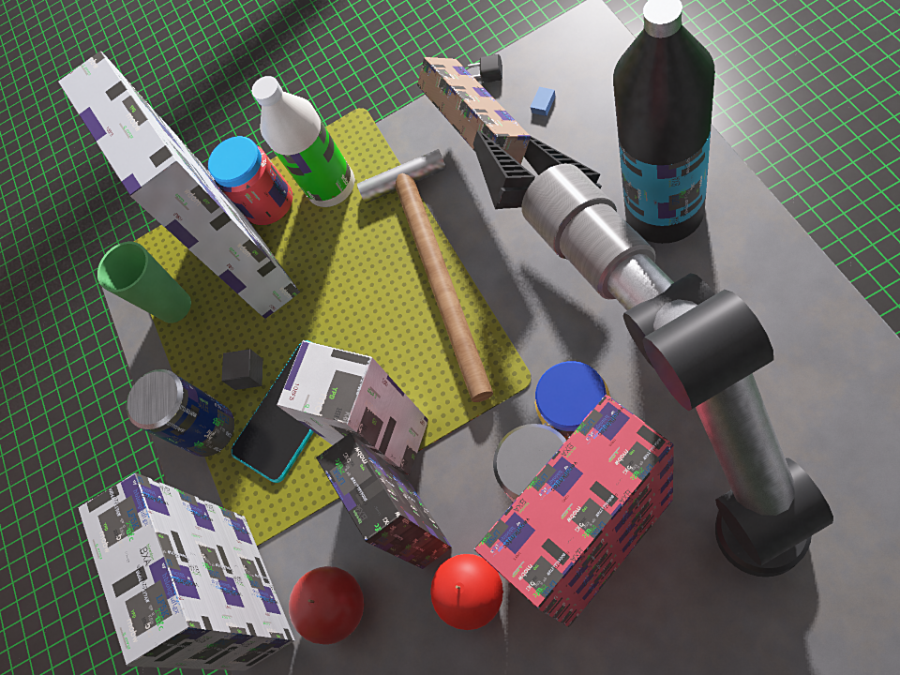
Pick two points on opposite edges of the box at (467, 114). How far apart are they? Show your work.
Real span ≈ 5.7 cm
Edge pixels: (454, 127), (489, 94)
Apparent span = √((489 - 454)² + (127 - 94)²) = 48 px
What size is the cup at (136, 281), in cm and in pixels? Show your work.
Real span ≈ 11.7 cm
Edge pixels: (107, 252), (176, 321)
Apparent span = √((176 - 107)² + (321 - 252)²) = 98 px
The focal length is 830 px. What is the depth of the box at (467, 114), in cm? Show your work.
Depth = focal length · real span / apparent span = 830 · 5.7 / 48 = 98.6 cm
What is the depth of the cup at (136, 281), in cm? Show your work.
Depth = focal length · real span / apparent span = 830 · 11.7 / 98 = 99.1 cm
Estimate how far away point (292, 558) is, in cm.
88.9
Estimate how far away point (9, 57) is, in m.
2.291
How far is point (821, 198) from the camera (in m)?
1.562
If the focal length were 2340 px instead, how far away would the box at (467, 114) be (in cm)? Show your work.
Depth = focal length · real span / apparent span = 2340 · 5.7 / 48 = 277.9 cm
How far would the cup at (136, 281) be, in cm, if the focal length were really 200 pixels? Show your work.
Depth = focal length · real span / apparent span = 200 · 11.7 / 98 = 23.9 cm
